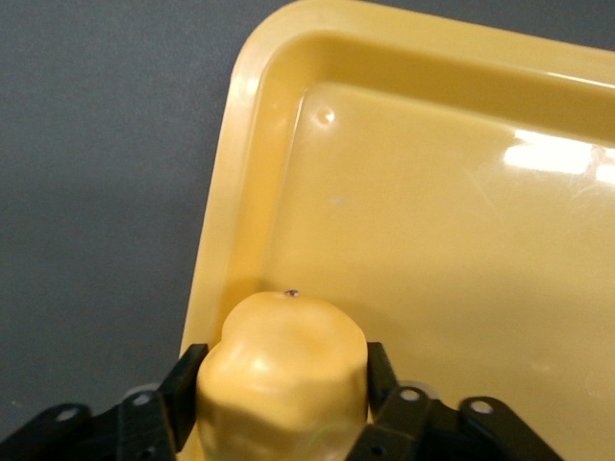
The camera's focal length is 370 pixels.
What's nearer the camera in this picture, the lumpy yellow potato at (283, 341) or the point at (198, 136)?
The lumpy yellow potato at (283, 341).

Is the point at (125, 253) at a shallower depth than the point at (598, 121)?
No.

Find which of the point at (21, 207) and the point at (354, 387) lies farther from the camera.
The point at (21, 207).

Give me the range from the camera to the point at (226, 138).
~0.150 metres.

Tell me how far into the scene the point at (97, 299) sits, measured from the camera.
~0.197 metres.

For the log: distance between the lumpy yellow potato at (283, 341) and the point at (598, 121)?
~0.160 metres.

